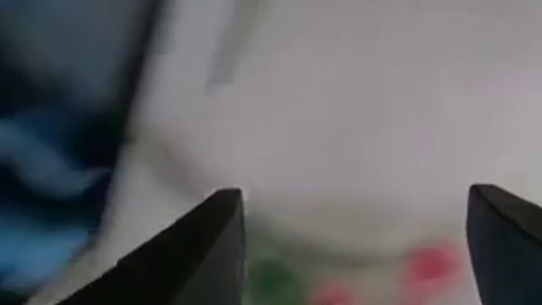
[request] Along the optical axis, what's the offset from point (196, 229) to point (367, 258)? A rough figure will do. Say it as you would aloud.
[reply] thirty-six centimetres
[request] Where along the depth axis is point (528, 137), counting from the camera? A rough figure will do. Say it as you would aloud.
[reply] forty-three centimetres
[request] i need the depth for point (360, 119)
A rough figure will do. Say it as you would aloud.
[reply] forty-seven centimetres
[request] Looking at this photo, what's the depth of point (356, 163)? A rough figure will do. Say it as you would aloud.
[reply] forty-seven centimetres
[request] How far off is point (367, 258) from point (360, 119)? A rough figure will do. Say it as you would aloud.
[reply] eleven centimetres
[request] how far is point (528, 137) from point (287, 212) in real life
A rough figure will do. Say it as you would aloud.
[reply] nineteen centimetres
